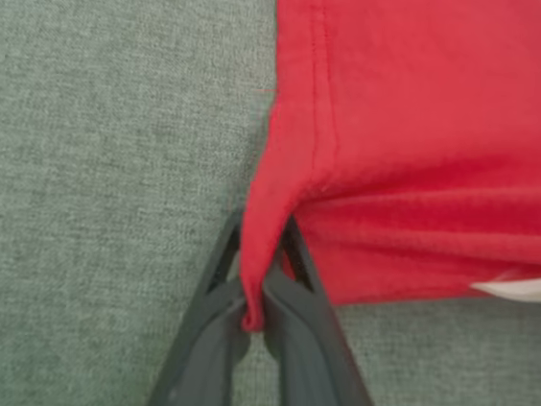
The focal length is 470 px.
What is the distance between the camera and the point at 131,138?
0.12 m

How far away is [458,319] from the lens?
0.435 ft

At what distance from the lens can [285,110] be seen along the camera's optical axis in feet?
0.47

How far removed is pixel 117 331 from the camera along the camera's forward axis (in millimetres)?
106

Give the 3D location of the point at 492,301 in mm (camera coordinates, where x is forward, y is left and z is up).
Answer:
(136, -62, -28)

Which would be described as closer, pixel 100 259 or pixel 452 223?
pixel 100 259

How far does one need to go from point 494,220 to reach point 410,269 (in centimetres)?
3.2

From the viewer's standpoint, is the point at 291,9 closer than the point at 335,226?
No

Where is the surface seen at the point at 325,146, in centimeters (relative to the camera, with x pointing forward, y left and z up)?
(13.1, -1.5, 1.6)

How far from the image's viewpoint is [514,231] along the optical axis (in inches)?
5.51

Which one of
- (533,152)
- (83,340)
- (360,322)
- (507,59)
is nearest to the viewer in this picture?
(83,340)

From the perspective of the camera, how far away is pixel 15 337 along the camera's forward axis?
100 mm

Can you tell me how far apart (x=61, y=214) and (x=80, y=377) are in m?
0.04

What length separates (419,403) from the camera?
0.12 m

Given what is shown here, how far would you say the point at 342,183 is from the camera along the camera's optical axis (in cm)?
13.1

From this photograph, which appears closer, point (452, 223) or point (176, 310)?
point (176, 310)

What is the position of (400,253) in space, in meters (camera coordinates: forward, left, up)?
(0.133, -0.036, -0.014)

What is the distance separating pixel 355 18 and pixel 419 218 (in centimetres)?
8.0

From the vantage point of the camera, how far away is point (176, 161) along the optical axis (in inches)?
4.97

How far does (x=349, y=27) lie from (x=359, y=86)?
30 mm

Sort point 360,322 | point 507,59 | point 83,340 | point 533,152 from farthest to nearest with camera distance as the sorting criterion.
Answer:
1. point 507,59
2. point 533,152
3. point 360,322
4. point 83,340

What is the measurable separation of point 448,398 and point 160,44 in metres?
0.13

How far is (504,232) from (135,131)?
110 mm
